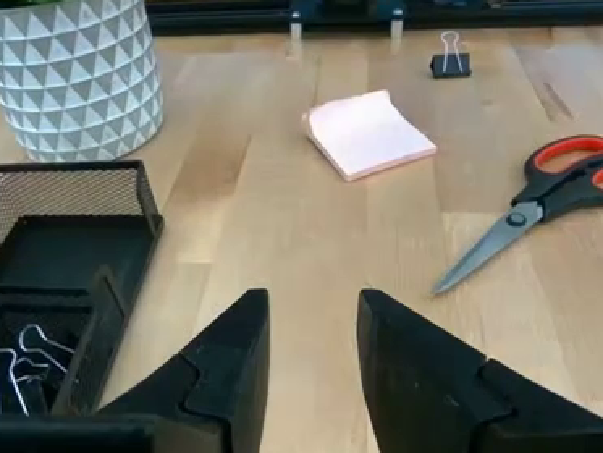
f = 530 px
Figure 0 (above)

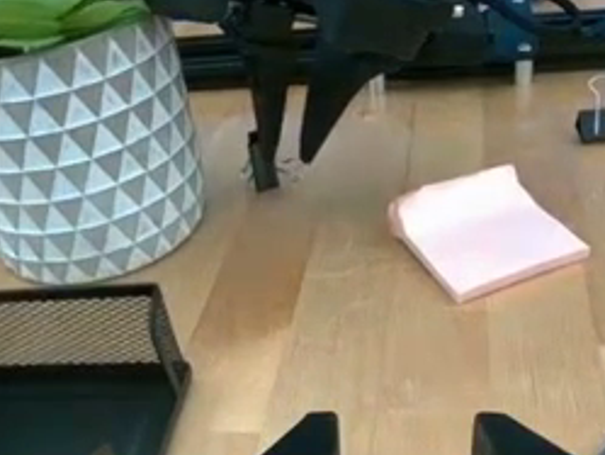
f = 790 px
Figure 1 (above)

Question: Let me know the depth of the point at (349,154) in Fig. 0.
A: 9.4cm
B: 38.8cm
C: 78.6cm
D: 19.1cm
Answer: B

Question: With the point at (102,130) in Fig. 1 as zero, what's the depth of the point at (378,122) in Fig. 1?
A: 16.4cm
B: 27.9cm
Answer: A

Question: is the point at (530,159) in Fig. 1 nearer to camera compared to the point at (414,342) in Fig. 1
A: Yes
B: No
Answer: B

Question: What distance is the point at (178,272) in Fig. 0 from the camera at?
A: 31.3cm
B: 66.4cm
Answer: A

